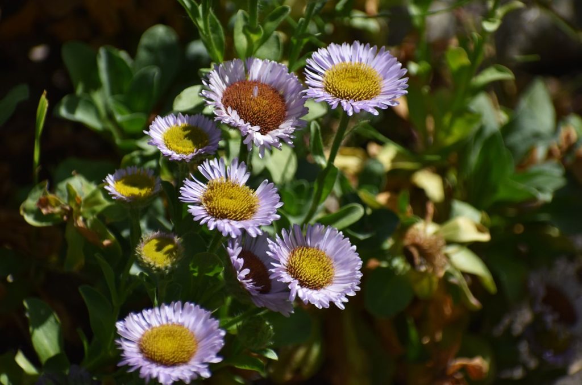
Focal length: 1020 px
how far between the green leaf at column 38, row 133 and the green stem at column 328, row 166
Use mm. About 123 millimeters, straight-line.
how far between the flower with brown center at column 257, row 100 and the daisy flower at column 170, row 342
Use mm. About 96 millimeters, straight-line.
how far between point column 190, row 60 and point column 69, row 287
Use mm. About 126 millimeters, straight-line.
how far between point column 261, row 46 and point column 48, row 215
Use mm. About 116 millimeters, straight-line.
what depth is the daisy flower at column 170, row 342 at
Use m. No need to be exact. 0.34 meters or so.
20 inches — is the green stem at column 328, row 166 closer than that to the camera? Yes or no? Yes.
